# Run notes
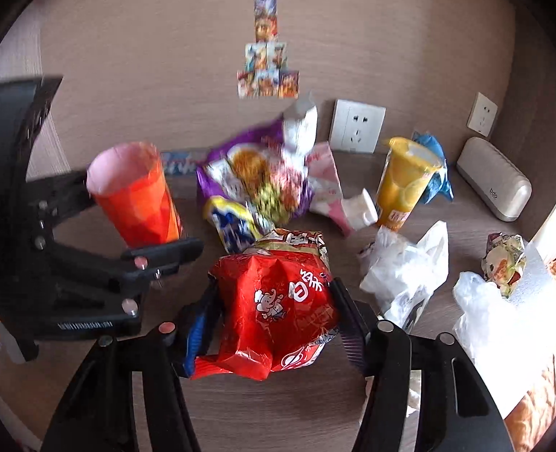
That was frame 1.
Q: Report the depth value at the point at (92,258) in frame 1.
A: The point at (92,258) in frame 1 sits about 78mm away.
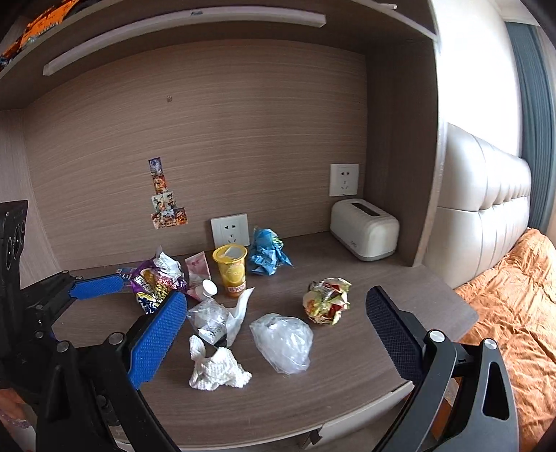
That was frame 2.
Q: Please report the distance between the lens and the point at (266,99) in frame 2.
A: 422mm or so.
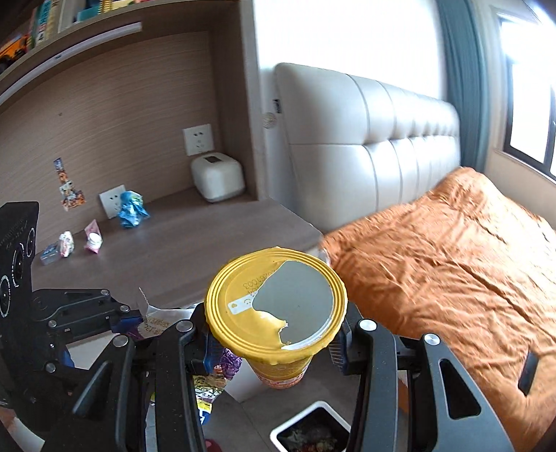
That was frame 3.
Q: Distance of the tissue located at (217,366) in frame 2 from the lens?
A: Its depth is about 220mm.
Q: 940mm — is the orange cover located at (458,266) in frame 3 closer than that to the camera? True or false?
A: True
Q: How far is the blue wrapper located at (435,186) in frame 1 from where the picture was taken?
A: About 216mm from the camera.
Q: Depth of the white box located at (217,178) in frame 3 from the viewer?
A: About 514mm.
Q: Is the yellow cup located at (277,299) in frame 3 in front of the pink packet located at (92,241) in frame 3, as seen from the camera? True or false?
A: True
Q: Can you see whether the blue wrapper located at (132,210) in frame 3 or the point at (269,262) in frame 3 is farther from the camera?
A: The blue wrapper located at (132,210) in frame 3 is the more distant one.
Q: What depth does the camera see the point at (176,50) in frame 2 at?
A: Looks like 317mm.
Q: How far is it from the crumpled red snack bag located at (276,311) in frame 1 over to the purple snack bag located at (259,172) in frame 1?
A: It's about 106mm.
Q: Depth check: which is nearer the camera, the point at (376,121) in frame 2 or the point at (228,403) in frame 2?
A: Looks like the point at (228,403) in frame 2.
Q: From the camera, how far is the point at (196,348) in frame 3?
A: Somewhere near 70mm.
